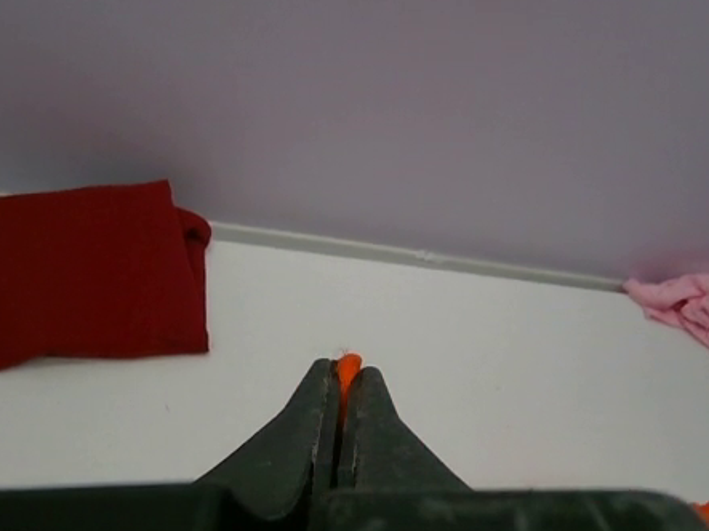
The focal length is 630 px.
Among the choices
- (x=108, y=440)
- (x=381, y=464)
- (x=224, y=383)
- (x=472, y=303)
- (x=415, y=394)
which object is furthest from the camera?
(x=472, y=303)

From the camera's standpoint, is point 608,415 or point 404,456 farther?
point 608,415

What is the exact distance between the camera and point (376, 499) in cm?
3.4

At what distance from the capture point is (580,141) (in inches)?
29.88

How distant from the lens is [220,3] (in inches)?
24.10

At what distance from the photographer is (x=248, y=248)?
0.770 m

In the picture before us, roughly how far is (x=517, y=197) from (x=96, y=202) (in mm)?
505

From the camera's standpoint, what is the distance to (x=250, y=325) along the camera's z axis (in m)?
0.683

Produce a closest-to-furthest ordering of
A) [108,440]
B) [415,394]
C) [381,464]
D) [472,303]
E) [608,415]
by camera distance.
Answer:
[381,464] < [108,440] < [415,394] < [608,415] < [472,303]

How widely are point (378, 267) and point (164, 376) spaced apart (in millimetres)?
312

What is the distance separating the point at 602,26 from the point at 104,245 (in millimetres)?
567

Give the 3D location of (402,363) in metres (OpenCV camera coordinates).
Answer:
(0.054, 0.111, 0.700)

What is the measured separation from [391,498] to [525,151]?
773 millimetres

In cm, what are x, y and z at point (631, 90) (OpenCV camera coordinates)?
(31.7, -20.0, 71.5)

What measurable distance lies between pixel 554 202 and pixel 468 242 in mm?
125

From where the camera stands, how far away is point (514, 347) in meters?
0.770

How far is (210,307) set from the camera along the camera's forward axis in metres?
0.686

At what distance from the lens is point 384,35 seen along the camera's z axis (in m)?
0.647

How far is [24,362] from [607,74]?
66.7cm

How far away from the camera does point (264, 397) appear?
2.033 ft

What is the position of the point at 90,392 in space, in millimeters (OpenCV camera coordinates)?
(-241, 117, 573)

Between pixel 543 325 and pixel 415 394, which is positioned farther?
pixel 543 325

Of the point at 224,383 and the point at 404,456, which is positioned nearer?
the point at 404,456
